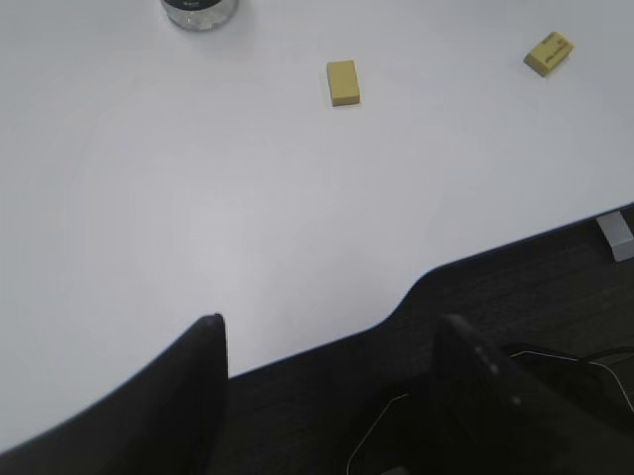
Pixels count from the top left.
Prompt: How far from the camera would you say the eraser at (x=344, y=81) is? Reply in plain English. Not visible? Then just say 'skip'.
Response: The range from the camera to the eraser at (x=344, y=81) is 37.1 cm.

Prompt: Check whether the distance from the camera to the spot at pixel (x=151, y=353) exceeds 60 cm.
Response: no

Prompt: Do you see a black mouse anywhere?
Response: no

